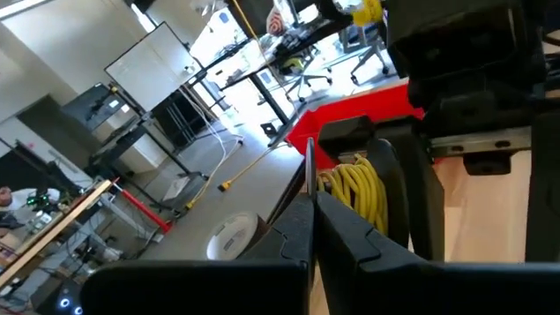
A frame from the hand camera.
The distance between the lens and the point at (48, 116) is 387 cm.
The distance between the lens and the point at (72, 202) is 282 cm.
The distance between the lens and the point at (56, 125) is 394 cm.
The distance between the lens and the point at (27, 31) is 354 cm.
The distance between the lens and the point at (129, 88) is 380 cm.
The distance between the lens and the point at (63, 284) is 226 cm.
